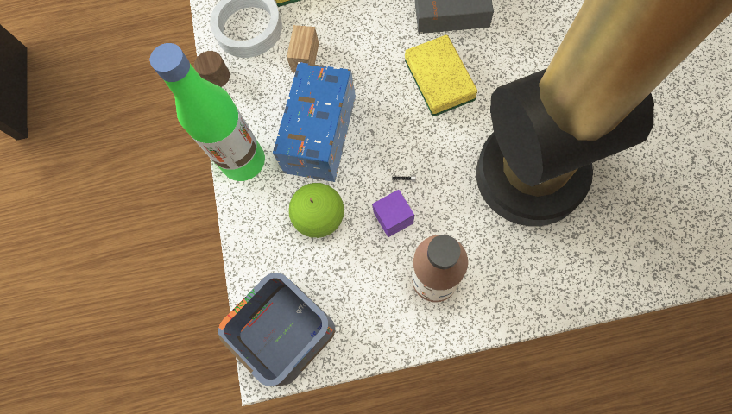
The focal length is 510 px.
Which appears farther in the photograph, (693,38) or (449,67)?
(449,67)

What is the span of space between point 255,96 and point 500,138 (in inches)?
13.79

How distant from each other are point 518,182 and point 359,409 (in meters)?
1.035

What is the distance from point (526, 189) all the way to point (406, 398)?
0.998 meters

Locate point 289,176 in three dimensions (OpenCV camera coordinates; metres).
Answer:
(-0.099, -0.040, 0.666)

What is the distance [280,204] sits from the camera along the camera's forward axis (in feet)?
2.149

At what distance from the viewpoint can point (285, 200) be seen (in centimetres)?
65.6

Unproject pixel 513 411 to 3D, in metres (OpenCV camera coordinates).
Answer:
(0.399, 0.556, 1.388)

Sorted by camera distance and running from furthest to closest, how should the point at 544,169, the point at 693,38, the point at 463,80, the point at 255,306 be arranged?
the point at 463,80 → the point at 255,306 → the point at 544,169 → the point at 693,38

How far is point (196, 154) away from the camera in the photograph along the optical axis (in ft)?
5.580

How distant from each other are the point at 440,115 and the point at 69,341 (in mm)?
1407

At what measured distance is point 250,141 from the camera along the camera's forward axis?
614mm

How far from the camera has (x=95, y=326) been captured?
154.2 centimetres

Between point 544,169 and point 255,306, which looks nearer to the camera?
point 544,169

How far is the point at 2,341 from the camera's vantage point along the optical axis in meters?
1.547

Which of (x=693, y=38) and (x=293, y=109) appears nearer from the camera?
(x=693, y=38)

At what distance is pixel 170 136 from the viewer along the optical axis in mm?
1729

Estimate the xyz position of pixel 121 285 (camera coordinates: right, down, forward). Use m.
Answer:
(-0.754, 0.241, 1.577)

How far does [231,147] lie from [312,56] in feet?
0.640

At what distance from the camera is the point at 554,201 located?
595 mm

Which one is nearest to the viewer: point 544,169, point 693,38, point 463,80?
point 693,38

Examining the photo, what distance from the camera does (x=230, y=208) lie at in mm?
658

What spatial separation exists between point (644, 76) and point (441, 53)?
0.363 m
